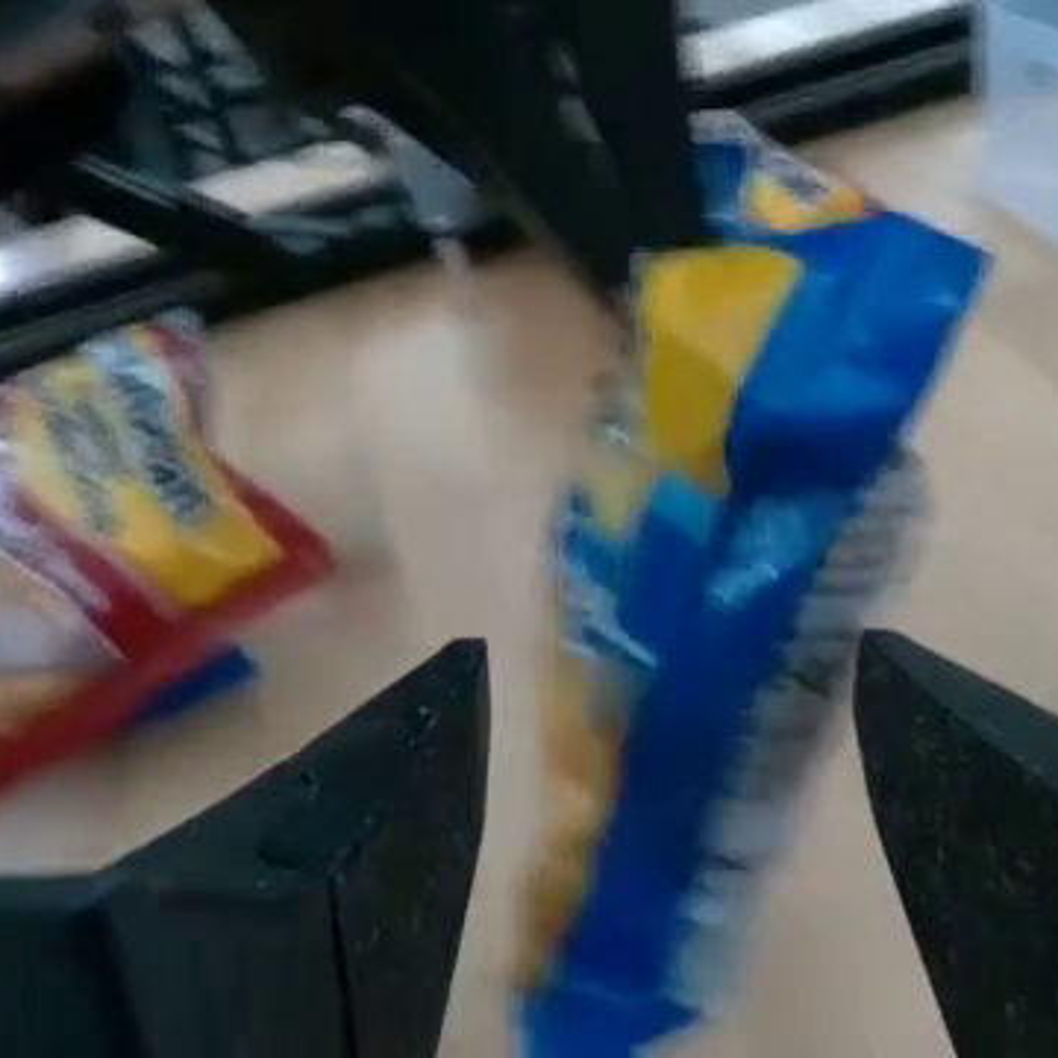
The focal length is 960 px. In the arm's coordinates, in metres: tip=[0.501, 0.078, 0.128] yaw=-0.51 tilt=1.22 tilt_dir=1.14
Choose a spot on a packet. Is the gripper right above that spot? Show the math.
Packet: at (736, 530)
Going straight down, the gripper lands at: (674, 687)
Error right in the image ~ 0.010 m
Error up in the image ~ 0.002 m
Image right, in the arm's axes = (cos(yaw), sin(yaw)) = (cos(-0.51), sin(-0.51)) = (0.873, -0.488)
Image up, in the arm's axes = (-sin(yaw), cos(yaw)) = (0.488, 0.873)
Move = error right * image right + error up * image up = 0.010 * (0.873, -0.488) + 0.002 * (0.488, 0.873) = (0.010, -0.003) m
Target = tip + move = (0.501, 0.078) + (0.010, -0.003) = (0.511, 0.075) m
Length of the move = sqrt(0.010**2 + (-0.003)**2) = 0.010 m
Lined up (within 0.02 m)? 0.010 < 0.02, so yes
